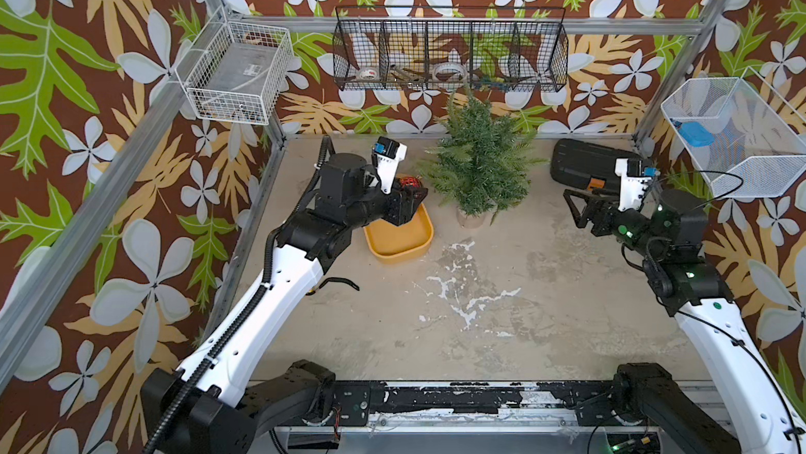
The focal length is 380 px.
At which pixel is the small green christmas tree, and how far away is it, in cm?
(474, 142), 78.0 cm
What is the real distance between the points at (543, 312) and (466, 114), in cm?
49.9
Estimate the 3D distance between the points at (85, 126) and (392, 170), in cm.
46.9
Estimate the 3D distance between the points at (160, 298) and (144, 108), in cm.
36.4
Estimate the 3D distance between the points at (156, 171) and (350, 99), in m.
0.56
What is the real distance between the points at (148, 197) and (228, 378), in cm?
48.1
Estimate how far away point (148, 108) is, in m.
0.71
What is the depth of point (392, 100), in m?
1.17
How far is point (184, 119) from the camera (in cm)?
80.9
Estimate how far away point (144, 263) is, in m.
0.69
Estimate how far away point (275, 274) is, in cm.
47.9
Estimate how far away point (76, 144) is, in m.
0.56
